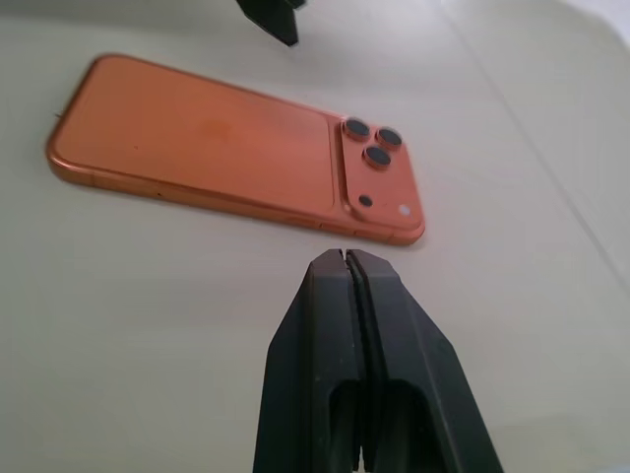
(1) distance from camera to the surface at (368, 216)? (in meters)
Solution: 0.180 meters.
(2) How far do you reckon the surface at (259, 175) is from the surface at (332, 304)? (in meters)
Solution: 0.115 meters.
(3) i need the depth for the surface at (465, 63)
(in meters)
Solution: 0.343 meters.
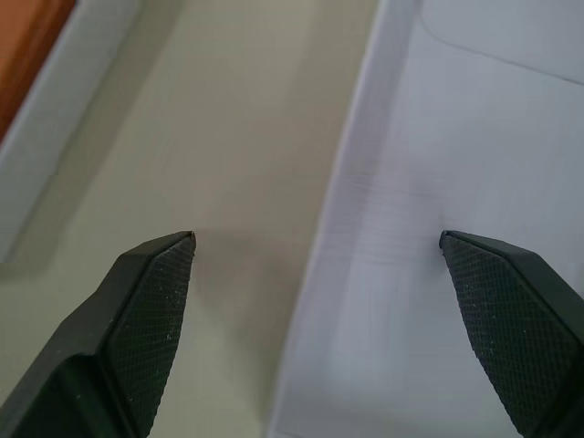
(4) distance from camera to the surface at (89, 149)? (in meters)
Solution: 0.107 meters.
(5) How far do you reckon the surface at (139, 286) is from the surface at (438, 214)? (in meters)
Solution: 0.085 meters.
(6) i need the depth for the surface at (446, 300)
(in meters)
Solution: 0.107 meters.
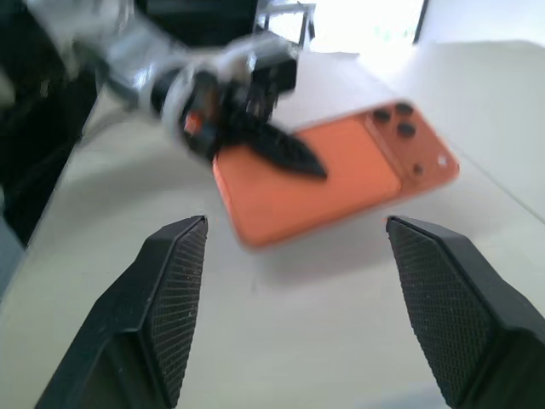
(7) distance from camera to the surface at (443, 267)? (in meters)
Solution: 0.072 meters.
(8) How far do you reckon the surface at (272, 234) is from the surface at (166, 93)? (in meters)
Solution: 0.133 meters.
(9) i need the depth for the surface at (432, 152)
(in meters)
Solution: 0.237 meters.
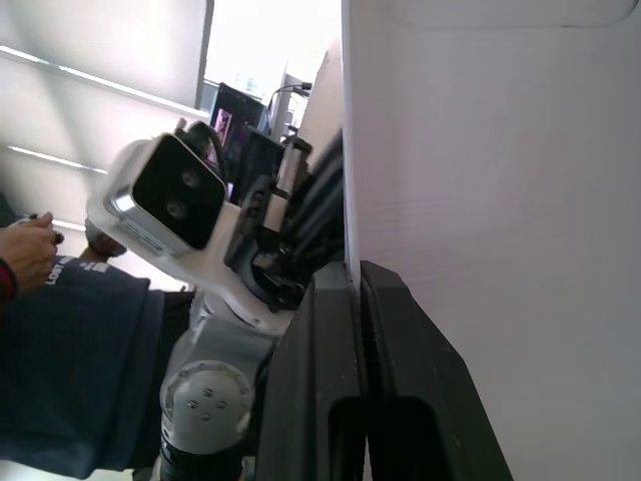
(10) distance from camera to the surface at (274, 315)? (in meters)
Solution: 0.187 meters.
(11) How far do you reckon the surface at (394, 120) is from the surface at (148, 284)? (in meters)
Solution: 0.976 meters.
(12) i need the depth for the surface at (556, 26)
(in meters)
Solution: 0.151 meters.
